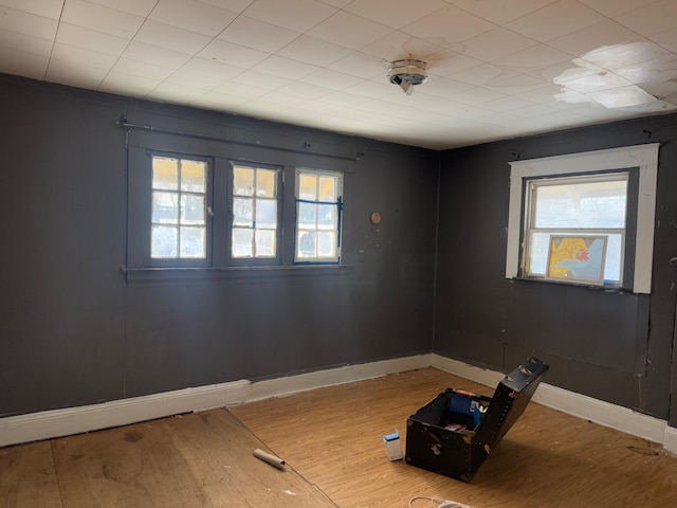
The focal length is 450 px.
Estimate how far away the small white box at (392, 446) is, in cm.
291.0
